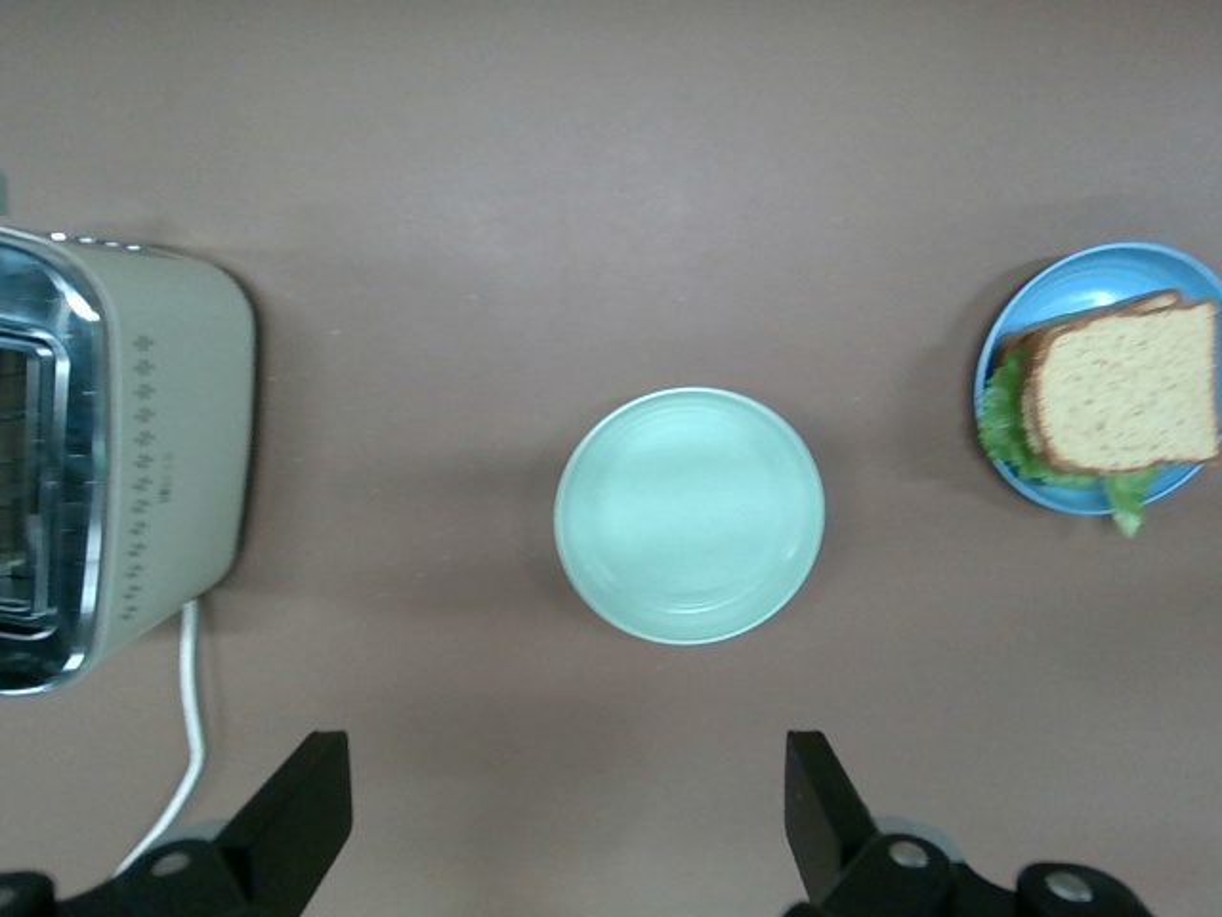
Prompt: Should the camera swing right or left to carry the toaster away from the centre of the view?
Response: right

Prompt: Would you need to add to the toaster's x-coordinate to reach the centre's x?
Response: yes

